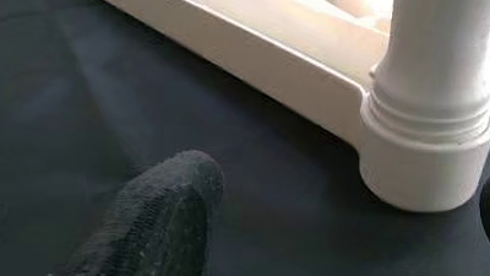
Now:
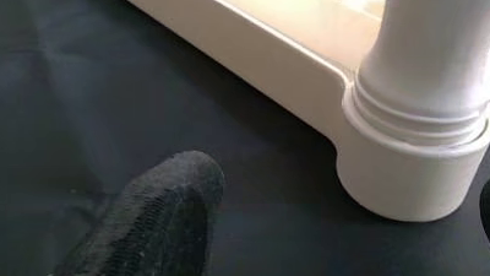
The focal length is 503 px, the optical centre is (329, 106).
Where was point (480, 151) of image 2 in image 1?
[487, 144]
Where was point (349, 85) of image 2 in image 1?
[366, 95]
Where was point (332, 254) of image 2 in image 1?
[357, 244]
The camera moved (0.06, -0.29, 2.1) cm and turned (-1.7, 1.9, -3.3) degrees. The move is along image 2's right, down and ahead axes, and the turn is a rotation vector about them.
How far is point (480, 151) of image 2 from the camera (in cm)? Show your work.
Same point in image 1: (487, 144)
Lens distortion: small
Without the rotation = (487, 144) rotated by (1.7, -1.9, 3.3) degrees = (467, 137)
Shift in y = 137 - 151 = -14 px
Pixels from centre = 137 - 106 = 31 px
Depth = (focal length · move down - pixels from centre · move ahead) / shift = (503 · (-0.29) - 31 · 2.1) / (-14) = (-145.87 - 65.1) / (-14) = -210.97 / (-14) = 15.1 cm
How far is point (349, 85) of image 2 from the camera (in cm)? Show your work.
Same point in image 1: (366, 95)
Lens distortion: small
Without the rotation = (366, 95) rotated by (1.7, -1.9, 3.3) degrees = (350, 82)
Shift in y = 82 - 85 = -3 px, too small to triangulate
Estimated depth ≈ 17.0 cm
